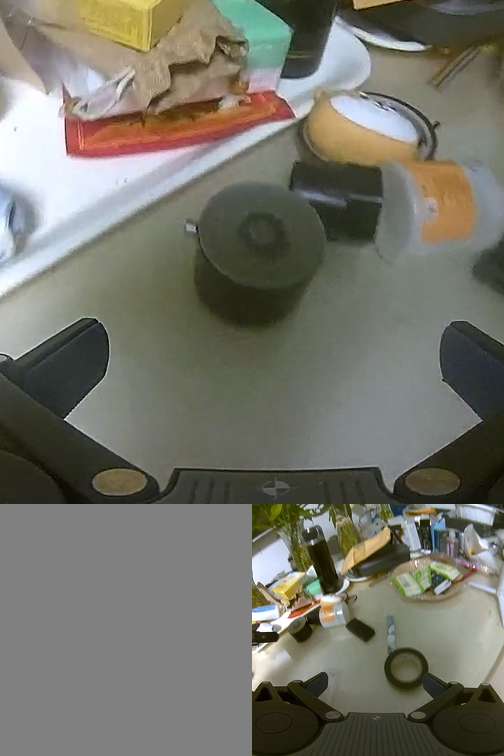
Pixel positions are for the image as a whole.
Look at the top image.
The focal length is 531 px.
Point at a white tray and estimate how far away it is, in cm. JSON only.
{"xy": [109, 186], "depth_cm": 27.9}
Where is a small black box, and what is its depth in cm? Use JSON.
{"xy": [338, 200], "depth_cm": 26.3}
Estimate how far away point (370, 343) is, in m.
0.254
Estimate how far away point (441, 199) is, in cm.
25.6
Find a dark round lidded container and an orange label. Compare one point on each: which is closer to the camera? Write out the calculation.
Dark round lidded container: pixel (258, 253), depth ≈ 22.9 cm
Orange label: pixel (443, 207), depth ≈ 25.5 cm
Compare the depths: 22.9 < 25.5
Closer: dark round lidded container
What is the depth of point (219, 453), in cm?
20.6
